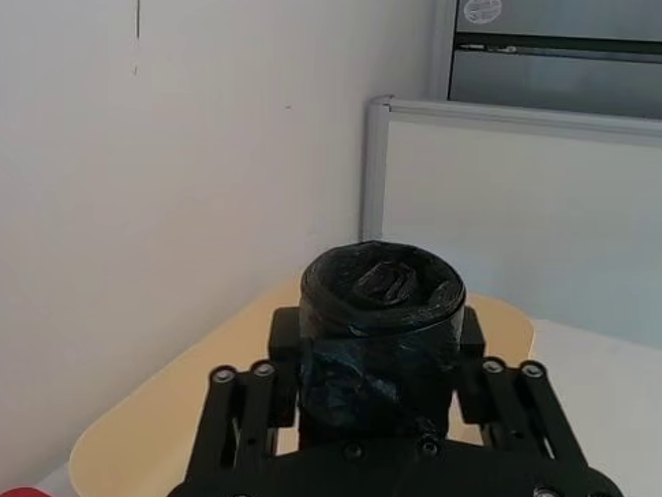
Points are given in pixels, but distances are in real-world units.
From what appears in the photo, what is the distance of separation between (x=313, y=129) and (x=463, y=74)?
477 millimetres

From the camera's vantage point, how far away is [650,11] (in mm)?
887

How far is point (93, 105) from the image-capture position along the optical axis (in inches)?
15.98

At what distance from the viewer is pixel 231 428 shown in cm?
14.6

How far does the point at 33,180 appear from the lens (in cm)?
37.8

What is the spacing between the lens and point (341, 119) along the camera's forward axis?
2.523 ft

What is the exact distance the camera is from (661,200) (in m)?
0.676

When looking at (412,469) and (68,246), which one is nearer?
(412,469)

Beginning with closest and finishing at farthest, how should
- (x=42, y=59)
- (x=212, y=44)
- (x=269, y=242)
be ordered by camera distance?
(x=42, y=59), (x=212, y=44), (x=269, y=242)

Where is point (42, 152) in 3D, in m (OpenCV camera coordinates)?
(-0.194, -0.065, 0.379)

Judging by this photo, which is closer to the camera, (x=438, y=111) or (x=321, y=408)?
(x=321, y=408)

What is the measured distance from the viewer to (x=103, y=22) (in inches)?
15.63

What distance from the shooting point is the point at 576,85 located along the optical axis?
37.86 inches

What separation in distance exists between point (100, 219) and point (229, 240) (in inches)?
6.87

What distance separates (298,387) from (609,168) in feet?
2.202

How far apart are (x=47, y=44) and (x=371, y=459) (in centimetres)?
35.6

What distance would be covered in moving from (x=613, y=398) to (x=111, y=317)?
1.737ft

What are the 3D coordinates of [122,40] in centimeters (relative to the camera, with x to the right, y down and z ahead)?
(-15.3, -15.3, 41.4)

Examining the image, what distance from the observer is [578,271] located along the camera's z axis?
741 mm

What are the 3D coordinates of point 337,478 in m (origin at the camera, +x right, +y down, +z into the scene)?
(0.002, 0.053, 0.120)

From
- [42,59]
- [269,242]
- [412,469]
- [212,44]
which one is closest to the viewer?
[412,469]

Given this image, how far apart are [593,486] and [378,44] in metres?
0.800
